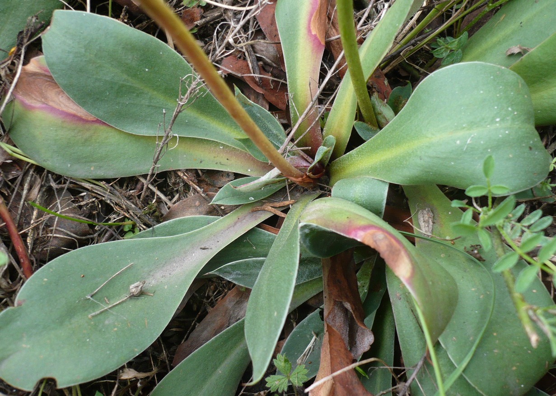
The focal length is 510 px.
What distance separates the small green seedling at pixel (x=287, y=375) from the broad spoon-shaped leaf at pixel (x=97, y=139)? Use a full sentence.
The estimated distance from the broad spoon-shaped leaf at pixel (x=97, y=139) to the small green seedling at pixel (x=287, y=375) is 15.3 centimetres.
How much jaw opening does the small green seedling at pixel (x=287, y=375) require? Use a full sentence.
The physical width of the small green seedling at pixel (x=287, y=375) comes out to 1.9 centimetres.
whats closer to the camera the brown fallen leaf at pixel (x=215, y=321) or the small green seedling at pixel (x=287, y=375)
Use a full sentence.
The nearer to the camera, of the brown fallen leaf at pixel (x=215, y=321) and the small green seedling at pixel (x=287, y=375), is the small green seedling.
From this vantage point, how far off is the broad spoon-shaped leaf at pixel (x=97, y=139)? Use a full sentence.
Along the camera's viewing axis, the broad spoon-shaped leaf at pixel (x=97, y=139) is 26.9 centimetres out.
